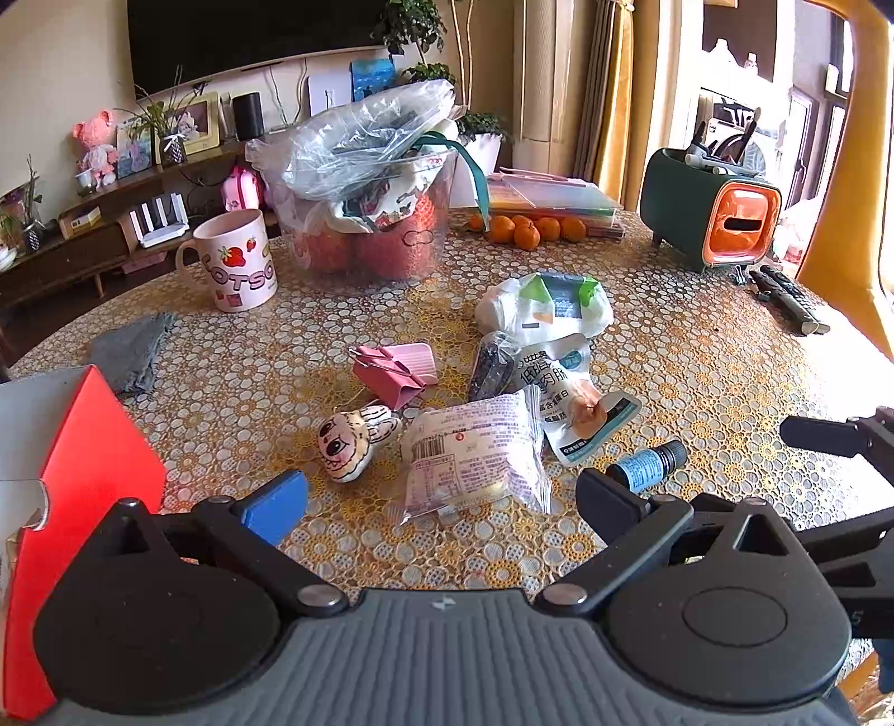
To pick up the pink binder clip @ (395, 381), how wide is it across? Reply in plain English.
Side to side, the width of the pink binder clip @ (395, 381) is about 6.1 centimeters.
The strawberry mug @ (231, 246) — depth? Reply in plain English.
The depth of the strawberry mug @ (231, 246) is 36.6 centimeters.
closer one? the pink binder clip @ (395, 381) / the barcode @ (429, 447)
Reply in plain English.
The nearer to the camera, of the pink binder clip @ (395, 381) and the barcode @ (429, 447), is the barcode.
